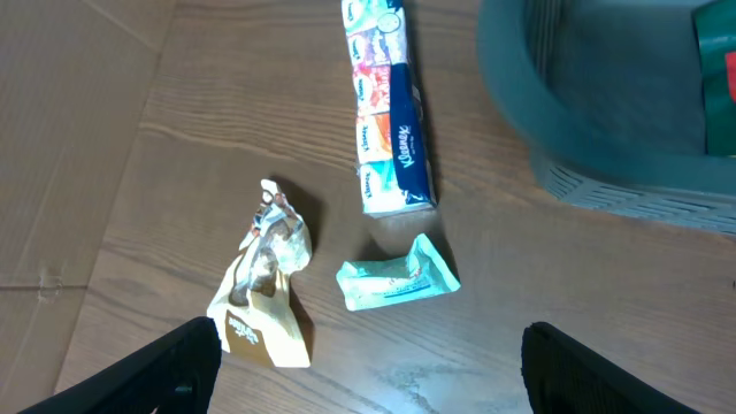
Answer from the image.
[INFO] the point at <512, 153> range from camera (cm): 41.6
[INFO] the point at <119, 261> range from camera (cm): 55.6
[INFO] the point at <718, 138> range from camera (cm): 32.8
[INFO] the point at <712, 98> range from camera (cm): 33.5
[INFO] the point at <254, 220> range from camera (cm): 49.1
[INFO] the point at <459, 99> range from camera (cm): 44.4
